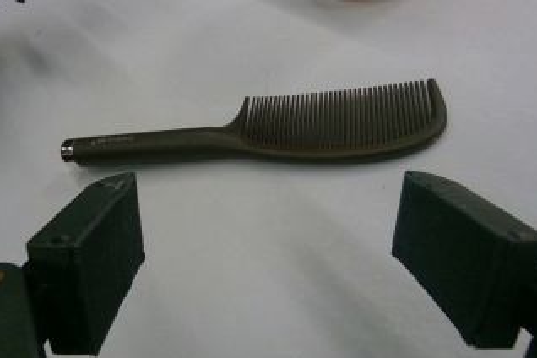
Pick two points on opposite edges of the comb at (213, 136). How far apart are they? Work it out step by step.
Real size: about 21.3 cm
Edge pixels: (61, 152), (445, 113)
Apparent size = sqrt((445 - 61)^2 + (152 - 113)^2) = 386 px
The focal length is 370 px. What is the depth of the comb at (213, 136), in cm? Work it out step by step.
Depth = focal length * real size / apparent size = 370 * 21.3 / 386 = 20.4 cm
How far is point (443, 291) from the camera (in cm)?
8.7
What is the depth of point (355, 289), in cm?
14.4
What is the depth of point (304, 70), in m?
0.222
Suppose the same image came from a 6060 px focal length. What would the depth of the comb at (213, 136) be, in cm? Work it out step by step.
Depth = focal length * real size / apparent size = 6060 * 21.3 / 386 = 334.4 cm
